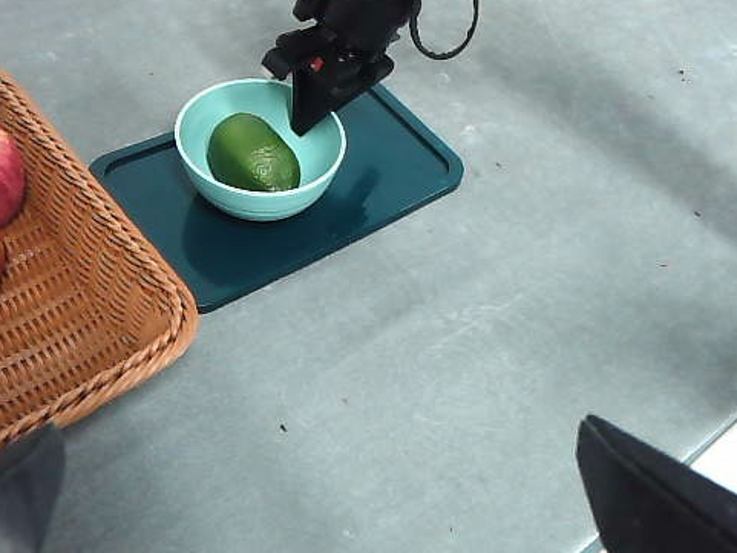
Measure the width of the avocado at (x=253, y=153) from the image. Give it in centimeters. -> 6.2
Can you tell whether the pale teal bowl at (x=224, y=199) is broader than 17 centimeters? -> no
Distance from the avocado at (x=253, y=153) to the pale teal bowl at (x=224, y=199)? Give it in centimeters. -> 4.1
what depth is the avocado at (x=253, y=153) at
Give it in centimeters. -> 49.5
closer to camera: the pale teal bowl at (x=224, y=199) or the deep teal tray at (x=397, y=183)? -> pale teal bowl
